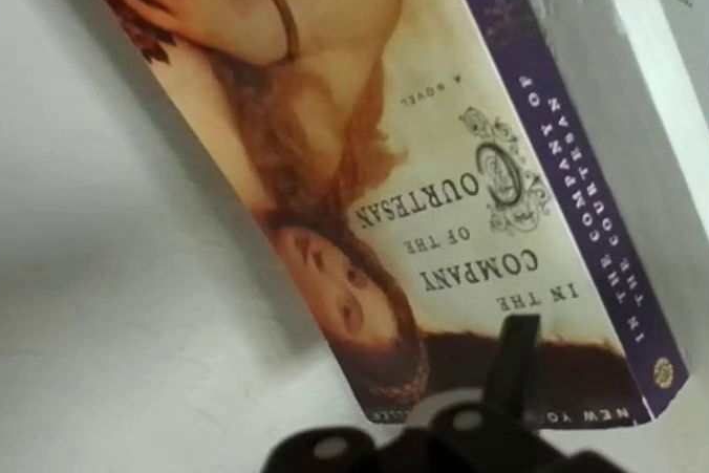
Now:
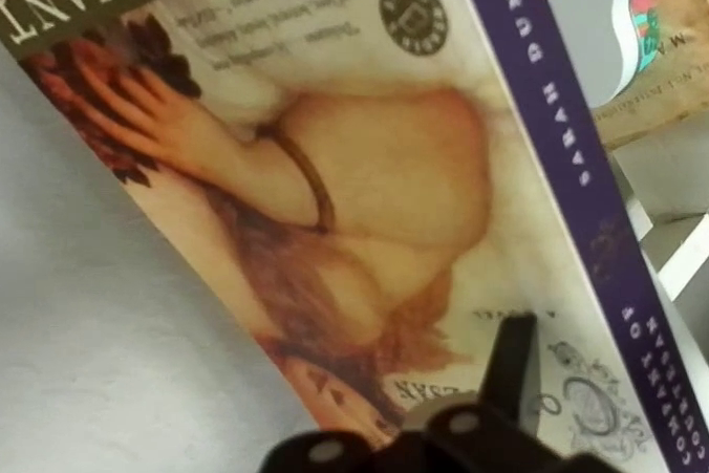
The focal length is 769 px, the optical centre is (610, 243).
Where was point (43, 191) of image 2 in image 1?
[179, 171]
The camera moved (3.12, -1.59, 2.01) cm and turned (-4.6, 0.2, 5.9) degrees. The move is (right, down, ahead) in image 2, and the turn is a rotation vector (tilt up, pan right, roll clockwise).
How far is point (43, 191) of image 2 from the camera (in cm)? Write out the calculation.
Match in image 1: (179, 171)
Lens distortion: small
With the camera's turn undone = (179, 171) rotated by (4.6, -0.2, -5.9) degrees = (163, 154)
Shift in x = 163 - 43 = 120 px
Pixels from centre = 163 - 610 = -447 px
Depth = (focal length × move right - pixels from centre × move ahead) / shift = (769 × 3.12 - (-447) × 2.01) / 120 = (2399.28 - (-898.47)) / 120 = 3297.75 / 120 = 27.5 cm
